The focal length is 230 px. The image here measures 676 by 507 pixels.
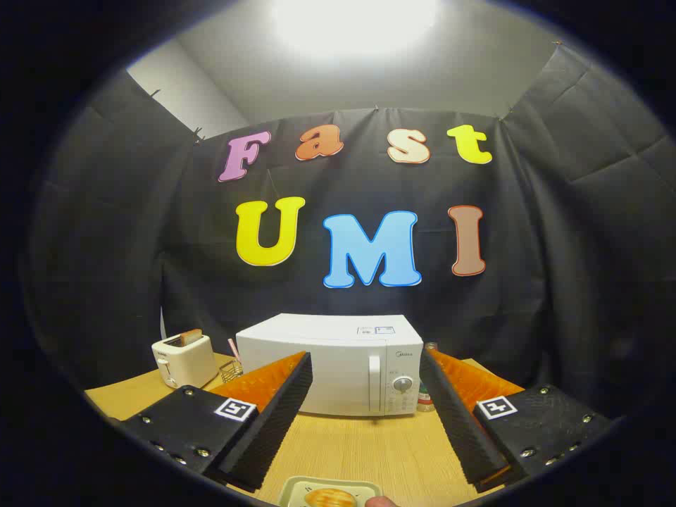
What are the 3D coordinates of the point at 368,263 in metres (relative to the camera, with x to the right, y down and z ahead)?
(0.106, 0.038, 0.797)

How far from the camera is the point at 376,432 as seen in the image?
33.2 centimetres

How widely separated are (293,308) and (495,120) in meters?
1.398

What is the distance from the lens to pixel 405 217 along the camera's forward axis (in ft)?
2.607

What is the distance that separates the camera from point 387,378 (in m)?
0.367

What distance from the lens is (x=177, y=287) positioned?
0.890 metres

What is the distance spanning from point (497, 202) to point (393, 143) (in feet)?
1.698

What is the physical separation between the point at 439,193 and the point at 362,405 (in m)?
0.823

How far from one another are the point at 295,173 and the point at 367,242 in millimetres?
476

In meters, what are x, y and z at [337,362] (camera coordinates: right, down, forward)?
(-0.007, 0.233, 0.386)

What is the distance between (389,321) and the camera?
0.562 meters

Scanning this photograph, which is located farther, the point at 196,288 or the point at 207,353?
the point at 196,288

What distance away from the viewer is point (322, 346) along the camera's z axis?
1.291ft

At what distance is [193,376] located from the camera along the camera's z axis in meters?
0.476

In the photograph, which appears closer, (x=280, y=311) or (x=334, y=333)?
(x=334, y=333)

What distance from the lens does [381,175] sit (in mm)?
850

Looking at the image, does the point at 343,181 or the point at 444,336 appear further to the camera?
the point at 343,181

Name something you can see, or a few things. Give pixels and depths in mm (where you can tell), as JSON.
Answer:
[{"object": "small bottle", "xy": [424, 396]}, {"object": "white microwave", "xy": [334, 362], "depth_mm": 387}, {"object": "pale tray", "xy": [295, 489]}, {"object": "white toaster", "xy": [184, 360]}, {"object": "small wire holder", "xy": [232, 368]}, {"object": "wooden table", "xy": [362, 447]}]
